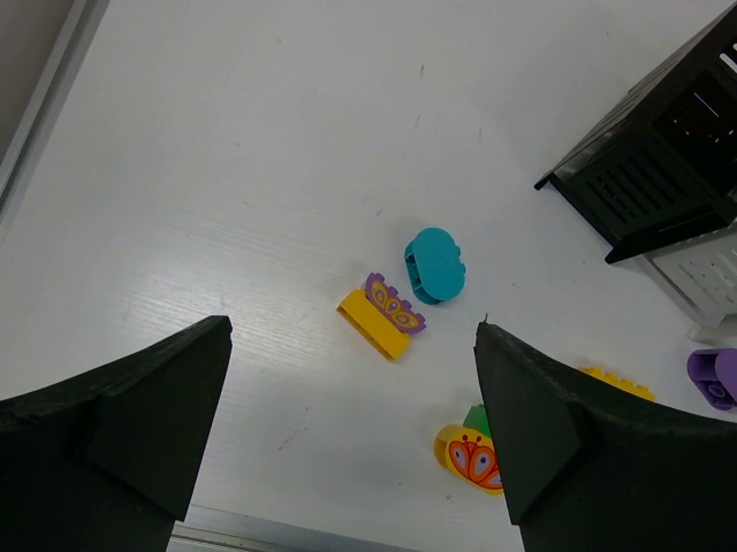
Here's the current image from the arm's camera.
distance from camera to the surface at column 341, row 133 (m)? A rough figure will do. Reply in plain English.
In camera coordinates, the surface at column 341, row 133 has a depth of 0.42 meters.
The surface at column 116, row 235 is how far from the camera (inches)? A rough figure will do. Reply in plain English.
The estimated depth of the surface at column 116, row 235 from the camera is 15 inches.
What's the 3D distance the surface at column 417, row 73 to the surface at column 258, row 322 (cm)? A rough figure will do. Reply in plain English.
The 3D distance between the surface at column 417, row 73 and the surface at column 258, row 322 comes to 29 centimeters.
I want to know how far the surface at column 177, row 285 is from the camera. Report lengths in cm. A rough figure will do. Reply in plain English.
The camera is separated from the surface at column 177, row 285 by 37 centimeters.
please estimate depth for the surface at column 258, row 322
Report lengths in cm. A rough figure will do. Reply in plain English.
The surface at column 258, row 322 has a depth from the camera of 38 centimeters.
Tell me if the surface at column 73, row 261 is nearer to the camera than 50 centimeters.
yes
